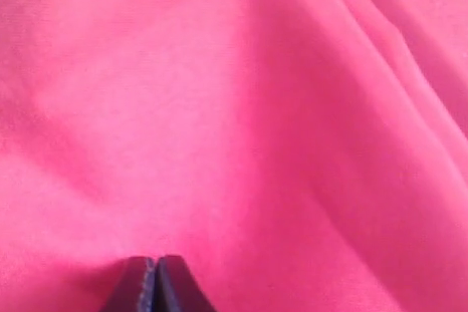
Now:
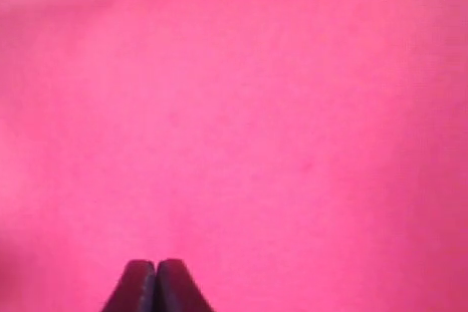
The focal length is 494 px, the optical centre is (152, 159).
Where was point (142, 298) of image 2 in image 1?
on the gripper
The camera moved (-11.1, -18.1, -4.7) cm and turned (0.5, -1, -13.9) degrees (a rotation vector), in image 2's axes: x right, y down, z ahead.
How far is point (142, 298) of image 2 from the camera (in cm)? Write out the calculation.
Match in image 1: it moves with the camera, so can't triangulate
Depth ≈ 9.6 cm
